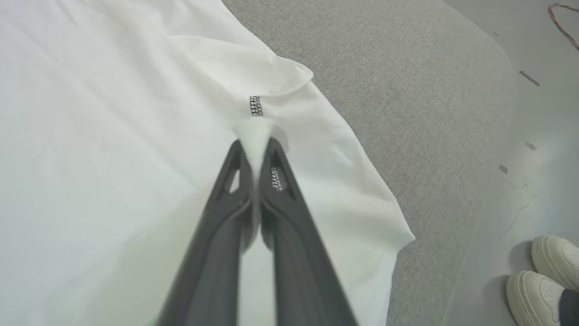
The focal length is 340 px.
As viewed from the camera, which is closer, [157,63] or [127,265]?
[127,265]

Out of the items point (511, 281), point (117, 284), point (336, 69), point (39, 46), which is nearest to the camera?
point (117, 284)

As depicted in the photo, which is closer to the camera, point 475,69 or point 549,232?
point 475,69

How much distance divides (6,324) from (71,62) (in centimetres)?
16.9

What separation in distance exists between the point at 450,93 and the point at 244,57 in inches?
8.97

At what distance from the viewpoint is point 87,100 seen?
0.21 metres

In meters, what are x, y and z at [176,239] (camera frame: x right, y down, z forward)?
(-0.067, 0.045, 0.200)

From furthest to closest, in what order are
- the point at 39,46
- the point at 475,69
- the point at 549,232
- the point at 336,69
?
1. the point at 549,232
2. the point at 475,69
3. the point at 336,69
4. the point at 39,46

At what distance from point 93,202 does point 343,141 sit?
0.18m

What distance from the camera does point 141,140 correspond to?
216 mm

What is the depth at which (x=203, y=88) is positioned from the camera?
0.25 m

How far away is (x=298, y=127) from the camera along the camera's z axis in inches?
10.17

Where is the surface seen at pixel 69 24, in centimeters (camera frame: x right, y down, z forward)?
(-17.4, -10.9, 23.9)

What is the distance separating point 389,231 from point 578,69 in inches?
61.66

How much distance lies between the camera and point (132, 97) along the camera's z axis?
0.746ft

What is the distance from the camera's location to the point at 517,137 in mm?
1061

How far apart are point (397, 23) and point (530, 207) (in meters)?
0.79

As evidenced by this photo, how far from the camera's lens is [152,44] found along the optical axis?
25.5 cm

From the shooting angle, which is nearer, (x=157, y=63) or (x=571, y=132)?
(x=157, y=63)

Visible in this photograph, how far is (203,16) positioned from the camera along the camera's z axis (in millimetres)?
279

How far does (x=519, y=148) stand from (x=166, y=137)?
1.10 m

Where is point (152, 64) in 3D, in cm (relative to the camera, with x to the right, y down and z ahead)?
(-10.6, -7.6, 24.7)

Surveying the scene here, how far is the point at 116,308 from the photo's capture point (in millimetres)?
174
